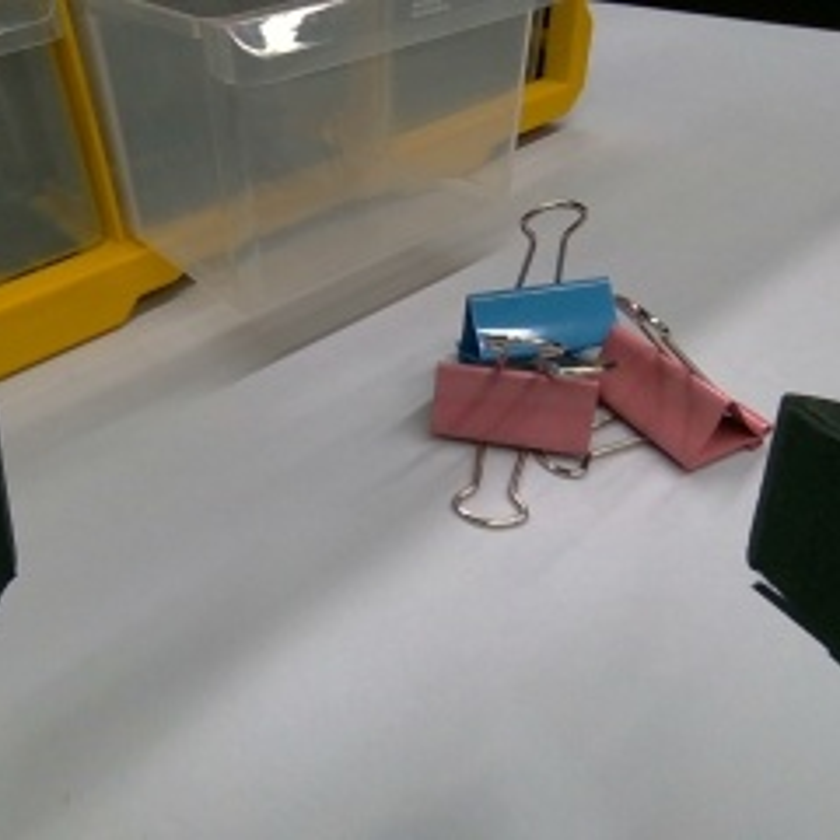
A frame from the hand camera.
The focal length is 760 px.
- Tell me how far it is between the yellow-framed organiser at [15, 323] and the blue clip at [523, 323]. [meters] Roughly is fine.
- The distance is about 0.16 meters.
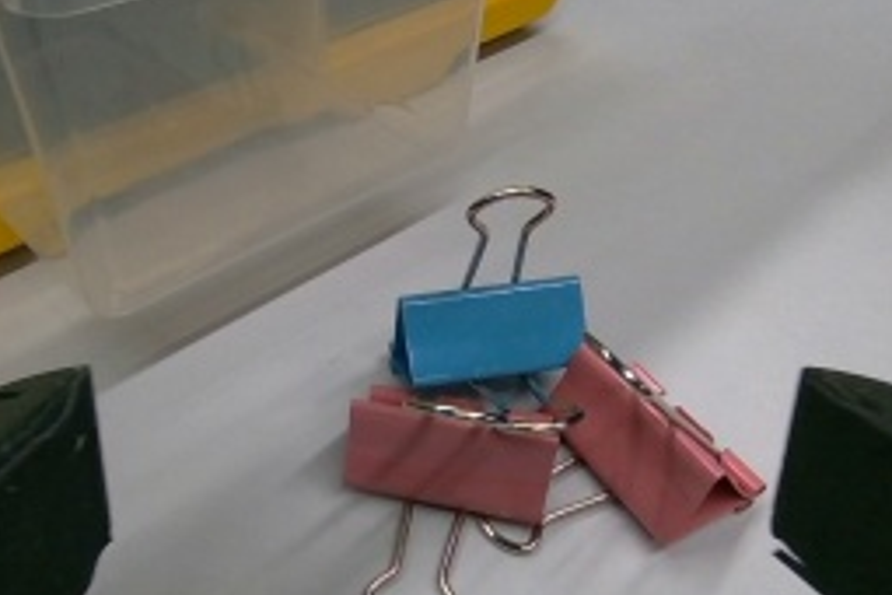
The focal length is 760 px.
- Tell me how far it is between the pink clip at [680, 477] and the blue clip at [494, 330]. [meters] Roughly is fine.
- The distance is about 0.05 meters.
